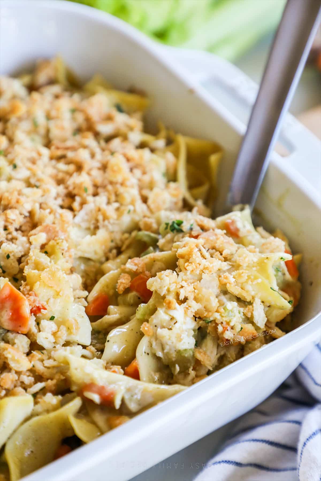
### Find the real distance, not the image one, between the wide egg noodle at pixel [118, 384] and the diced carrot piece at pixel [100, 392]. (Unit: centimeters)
~0.8 centimeters.

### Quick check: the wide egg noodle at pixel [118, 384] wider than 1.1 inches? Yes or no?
No.

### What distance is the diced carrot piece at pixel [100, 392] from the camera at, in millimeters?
~276 millimeters.

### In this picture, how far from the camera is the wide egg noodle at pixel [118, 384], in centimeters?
~27.7 centimeters.

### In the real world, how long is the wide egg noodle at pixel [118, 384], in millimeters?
~52 millimeters.

